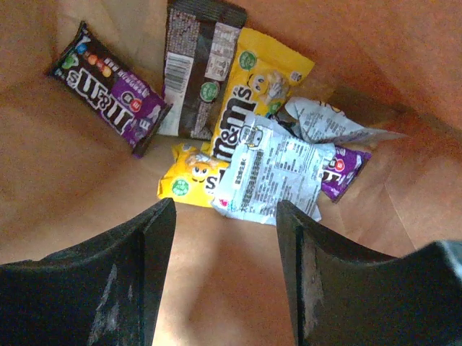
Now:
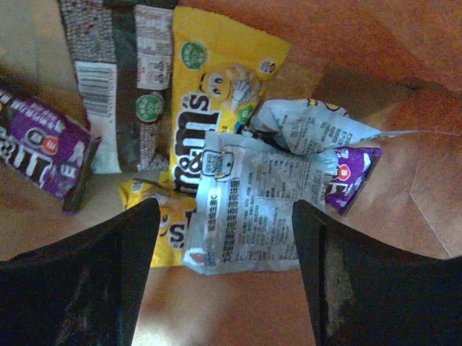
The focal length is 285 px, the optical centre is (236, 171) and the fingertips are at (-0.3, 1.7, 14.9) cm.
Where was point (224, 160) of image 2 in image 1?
[256, 134]
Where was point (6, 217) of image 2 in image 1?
[91, 151]
